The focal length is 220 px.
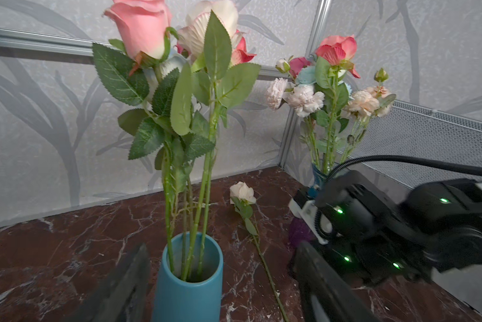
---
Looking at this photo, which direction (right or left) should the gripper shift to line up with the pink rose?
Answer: left
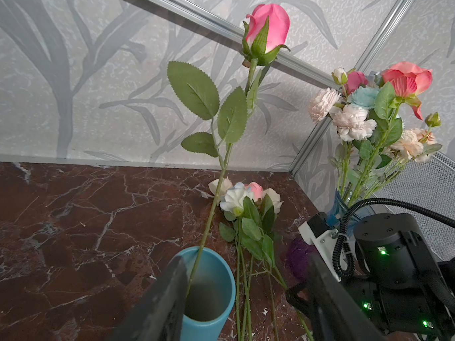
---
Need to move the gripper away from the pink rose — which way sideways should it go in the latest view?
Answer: left
